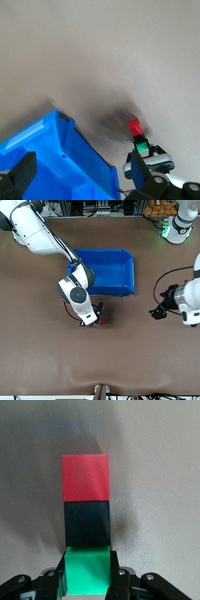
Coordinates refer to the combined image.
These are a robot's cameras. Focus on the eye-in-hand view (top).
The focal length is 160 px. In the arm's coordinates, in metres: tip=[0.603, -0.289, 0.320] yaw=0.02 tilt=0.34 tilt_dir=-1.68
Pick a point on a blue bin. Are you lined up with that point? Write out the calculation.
Blue bin: at (56, 126)
Spot straight below the gripper: (95, 77)
Offset right in the image: about -0.094 m
Offset up in the image: about -0.095 m
Image right, in the arm's axes = (cos(yaw), sin(yaw)) = (cos(0.02), sin(0.02)) = (1.000, 0.020)
Image up, in the arm's axes = (-sin(yaw), cos(yaw)) = (-0.020, 1.000)
Move = offset right * image right + offset up * image up = -0.094 * (1.000, 0.020) + (-0.095) * (-0.020, 1.000) = (-0.092, -0.097) m
New position = tip + move = (0.603, -0.289) + (-0.092, -0.097) = (0.511, -0.386) m
Length of the move = sqrt((-0.092)^2 + (-0.097)^2) = 0.134 m
Lined up (within 0.02 m)? 0.134 >= 0.02, so no
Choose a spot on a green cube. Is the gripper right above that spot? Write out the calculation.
Green cube: at (141, 146)
Spot straight below the gripper: (95, 77)
Offset right in the image: about 0.133 m
Offset up in the image: about -0.185 m
Image right, in the arm's axes = (cos(yaw), sin(yaw)) = (cos(0.02), sin(0.02)) = (1.000, 0.020)
Image up, in the arm's axes = (-sin(yaw), cos(yaw)) = (-0.020, 1.000)
Move = offset right * image right + offset up * image up = 0.133 * (1.000, 0.020) + (-0.185) * (-0.020, 1.000) = (0.137, -0.182) m
New position = tip + move = (0.603, -0.289) + (0.137, -0.182) = (0.740, -0.471) m
Length of the move = sqrt(0.137^2 + (-0.182)^2) = 0.228 m
Lined up (within 0.02 m)? 0.228 >= 0.02, so no
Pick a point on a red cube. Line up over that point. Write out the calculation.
Red cube: at (135, 126)
Spot straight below the gripper: (95, 77)
Offset right in the image: about 0.116 m
Offset up in the image: about -0.137 m
Image right, in the arm's axes = (cos(yaw), sin(yaw)) = (cos(0.02), sin(0.02)) = (1.000, 0.020)
Image up, in the arm's axes = (-sin(yaw), cos(yaw)) = (-0.020, 1.000)
Move = offset right * image right + offset up * image up = 0.116 * (1.000, 0.020) + (-0.137) * (-0.020, 1.000) = (0.119, -0.135) m
New position = tip + move = (0.603, -0.289) + (0.119, -0.135) = (0.722, -0.424) m
Length of the move = sqrt(0.119^2 + (-0.135)^2) = 0.180 m
Lined up before the move (within 0.02 m)? 0.180 >= 0.02, so no
